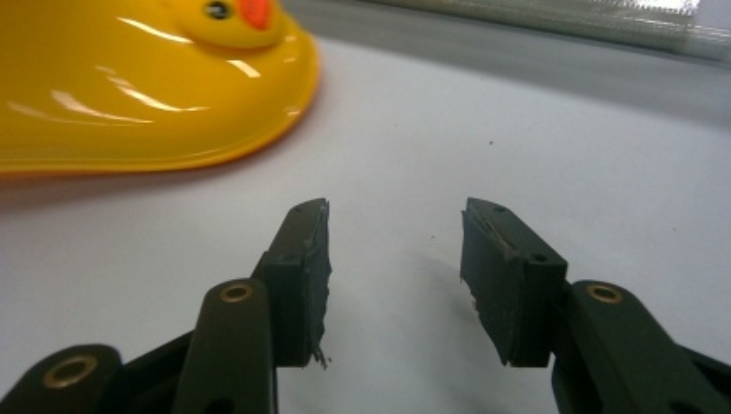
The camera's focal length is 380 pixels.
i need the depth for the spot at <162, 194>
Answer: About 0.167 metres.
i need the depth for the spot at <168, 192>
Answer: About 0.167 metres.
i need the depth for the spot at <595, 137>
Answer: About 0.148 metres.
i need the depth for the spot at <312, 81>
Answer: About 0.187 metres.
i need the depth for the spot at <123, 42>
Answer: About 0.184 metres.
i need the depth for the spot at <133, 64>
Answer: About 0.184 metres.
